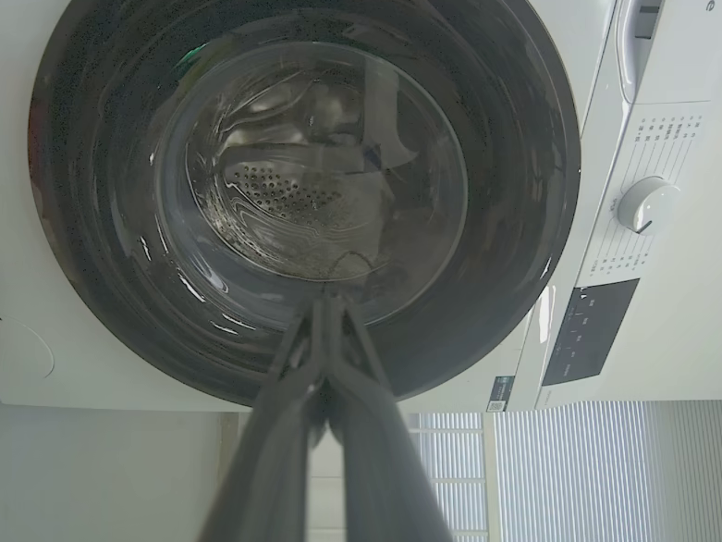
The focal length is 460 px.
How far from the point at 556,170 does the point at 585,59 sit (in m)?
0.09

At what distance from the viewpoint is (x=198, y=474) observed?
1.42 metres

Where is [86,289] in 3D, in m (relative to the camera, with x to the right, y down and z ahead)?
(-0.278, 0.018, 0.445)

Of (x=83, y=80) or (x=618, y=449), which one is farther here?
(x=618, y=449)

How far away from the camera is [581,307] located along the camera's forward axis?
0.53 metres

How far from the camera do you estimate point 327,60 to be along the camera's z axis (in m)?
0.40

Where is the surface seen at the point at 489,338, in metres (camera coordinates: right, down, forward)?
(0.134, 0.070, 0.479)

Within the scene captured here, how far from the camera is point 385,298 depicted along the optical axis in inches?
20.16

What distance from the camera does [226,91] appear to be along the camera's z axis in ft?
1.36

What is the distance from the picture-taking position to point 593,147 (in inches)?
16.66

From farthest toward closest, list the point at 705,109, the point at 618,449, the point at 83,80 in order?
the point at 618,449, the point at 705,109, the point at 83,80

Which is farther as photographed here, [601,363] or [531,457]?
[531,457]

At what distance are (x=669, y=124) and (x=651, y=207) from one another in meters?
0.08

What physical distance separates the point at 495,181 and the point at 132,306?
38.2 centimetres

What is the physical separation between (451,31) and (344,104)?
0.406ft

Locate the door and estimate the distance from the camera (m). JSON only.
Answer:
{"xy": [108, 263], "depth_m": 0.439}

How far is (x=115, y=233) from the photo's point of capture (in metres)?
0.43

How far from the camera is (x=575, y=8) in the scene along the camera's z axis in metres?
0.36
